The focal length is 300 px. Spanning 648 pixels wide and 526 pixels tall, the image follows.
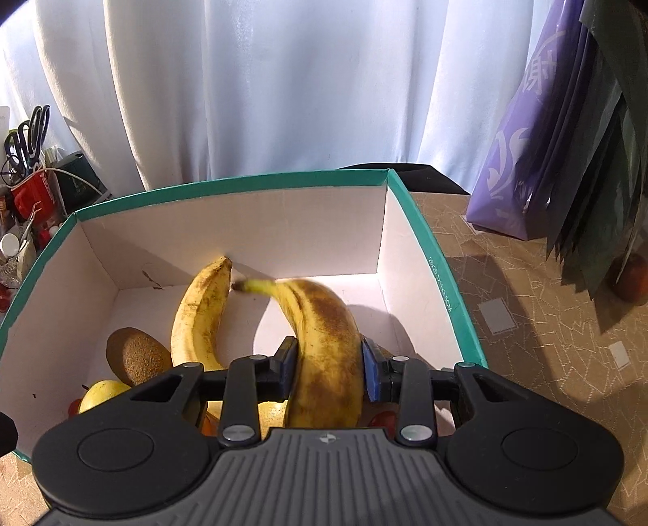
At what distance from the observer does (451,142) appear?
43.5 cm

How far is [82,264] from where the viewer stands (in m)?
0.216

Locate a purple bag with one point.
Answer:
(523, 154)

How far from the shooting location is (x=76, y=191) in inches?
15.95

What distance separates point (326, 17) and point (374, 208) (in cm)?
30.6

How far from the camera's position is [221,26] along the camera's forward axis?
0.947 ft

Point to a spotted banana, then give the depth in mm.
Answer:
(324, 344), 127 mm

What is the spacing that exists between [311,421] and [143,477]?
0.248ft

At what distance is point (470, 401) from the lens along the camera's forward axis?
0.066 meters

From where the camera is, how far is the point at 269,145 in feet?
1.484

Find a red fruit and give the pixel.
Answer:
(632, 279)

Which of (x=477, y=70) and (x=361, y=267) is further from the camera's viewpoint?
(x=477, y=70)

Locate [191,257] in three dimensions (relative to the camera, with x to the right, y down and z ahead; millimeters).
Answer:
(-124, -14, 256)

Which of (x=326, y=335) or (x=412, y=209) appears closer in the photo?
(x=326, y=335)

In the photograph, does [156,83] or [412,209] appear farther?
[156,83]

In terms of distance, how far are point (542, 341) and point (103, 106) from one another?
647mm

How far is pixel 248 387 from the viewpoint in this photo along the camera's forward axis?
75 millimetres

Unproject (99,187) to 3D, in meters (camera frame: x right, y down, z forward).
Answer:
(-0.450, -0.167, 0.452)

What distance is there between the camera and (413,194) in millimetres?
388

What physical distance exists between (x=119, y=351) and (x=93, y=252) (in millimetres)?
120
